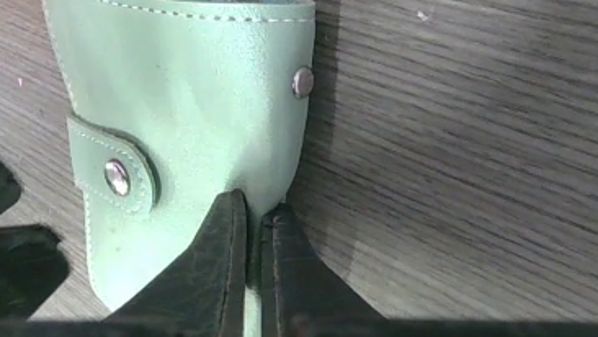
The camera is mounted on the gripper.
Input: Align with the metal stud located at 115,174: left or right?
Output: left
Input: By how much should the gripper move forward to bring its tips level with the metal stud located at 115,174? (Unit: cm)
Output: 1.4 cm
